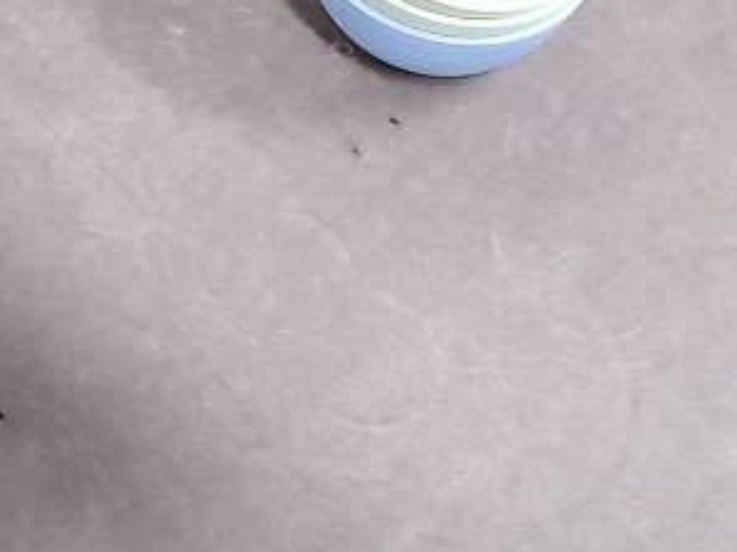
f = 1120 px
[request] Tell me which of pixel 706,65 and pixel 533,336 sits nearer to the lens.
[reply] Pixel 533,336.
[request] Quick one: depth of pixel 33,267? A rough figure will do.
[reply] 459mm.
[request] Which is closer: pixel 368,420, pixel 195,8?
[reply] Pixel 368,420.
[request] Looking at this photo, what's the depth of pixel 676,373? A rough figure will do.
[reply] 485mm.
[request] Estimate how far from the lens pixel 200,87 is. A rough figure will do.
[reply] 513mm.
